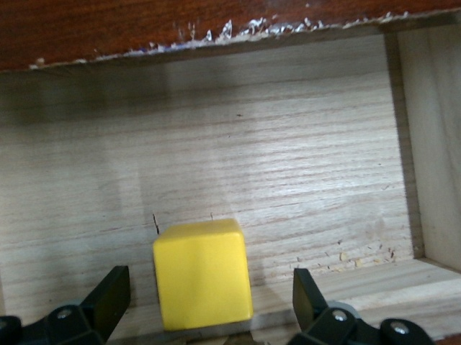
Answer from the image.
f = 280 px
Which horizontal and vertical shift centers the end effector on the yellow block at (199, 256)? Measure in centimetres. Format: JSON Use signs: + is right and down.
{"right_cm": -0.7, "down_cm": -1.7}
